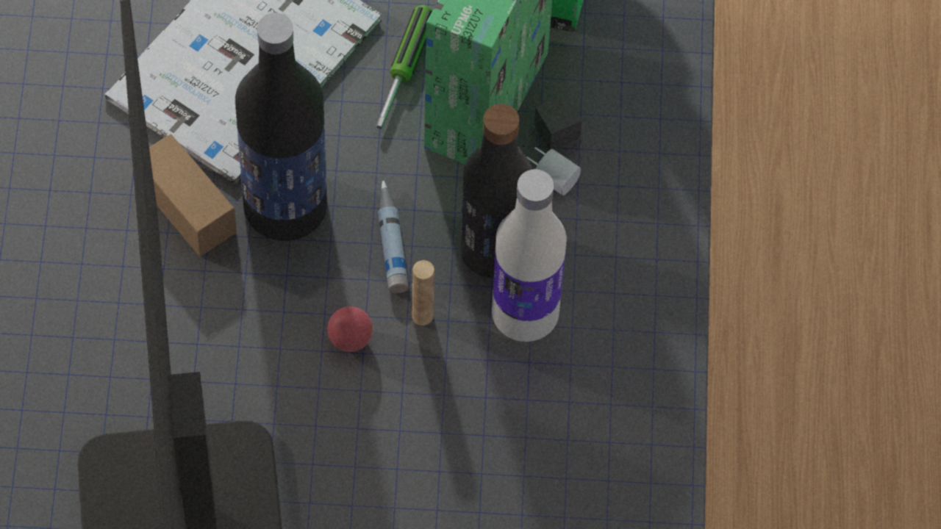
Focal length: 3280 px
**Question:** How far does the camera sit from the ball @ [350, 329]?
**Answer:** The ball @ [350, 329] has a depth from the camera of 2.87 m.

**Question:** Distance of the surface at [796, 504] from the lens?
**Answer:** Looking through the camera, the surface at [796, 504] is about 3.64 m away.

**Question:** For this image, is the camera closer to the surface at [512, 235] or not, when compared with the surface at [876, 401]? Reply YES or NO.
**Answer:** YES

**Question:** Looking at this photo, what's the depth of the bottle @ [490, 187]?
**Answer:** The range from the camera to the bottle @ [490, 187] is 2.81 m.

